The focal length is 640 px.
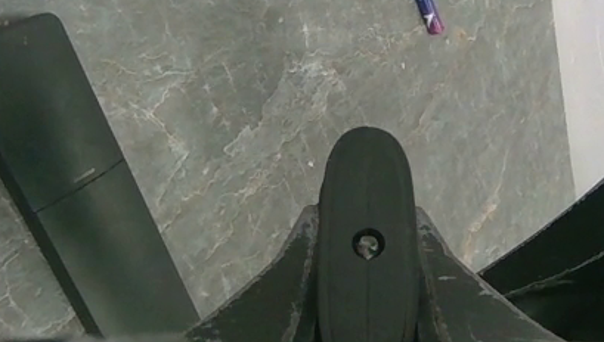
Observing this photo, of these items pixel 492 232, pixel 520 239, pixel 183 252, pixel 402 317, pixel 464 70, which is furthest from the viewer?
pixel 520 239

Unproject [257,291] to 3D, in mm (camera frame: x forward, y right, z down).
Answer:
(97, -6, 18)

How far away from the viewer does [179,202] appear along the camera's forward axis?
0.894 ft

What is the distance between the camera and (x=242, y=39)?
0.301 m

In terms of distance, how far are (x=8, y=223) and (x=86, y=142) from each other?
35 millimetres

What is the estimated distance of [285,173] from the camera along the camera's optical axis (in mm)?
323

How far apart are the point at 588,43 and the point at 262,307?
706 millimetres

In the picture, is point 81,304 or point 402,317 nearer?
point 402,317

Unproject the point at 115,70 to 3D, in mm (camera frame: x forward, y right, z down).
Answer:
(249, -69, -38)

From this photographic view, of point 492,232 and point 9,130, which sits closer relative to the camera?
point 9,130

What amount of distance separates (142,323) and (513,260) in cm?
13.5

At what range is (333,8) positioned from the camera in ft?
1.168

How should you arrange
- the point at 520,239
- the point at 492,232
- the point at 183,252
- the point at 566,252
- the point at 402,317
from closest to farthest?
the point at 402,317, the point at 566,252, the point at 183,252, the point at 492,232, the point at 520,239

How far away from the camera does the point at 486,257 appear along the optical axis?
0.515 metres

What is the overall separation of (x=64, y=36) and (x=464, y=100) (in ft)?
1.103

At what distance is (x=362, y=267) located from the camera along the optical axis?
94 millimetres

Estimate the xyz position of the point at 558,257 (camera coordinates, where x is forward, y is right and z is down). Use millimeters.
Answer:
(180, 75, 25)

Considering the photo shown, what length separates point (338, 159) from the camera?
0.101m

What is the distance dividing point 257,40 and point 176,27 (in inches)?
1.93

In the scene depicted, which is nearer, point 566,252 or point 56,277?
point 566,252

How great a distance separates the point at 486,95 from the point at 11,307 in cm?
40.7

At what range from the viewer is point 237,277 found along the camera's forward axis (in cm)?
29.7

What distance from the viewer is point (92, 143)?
0.228 m
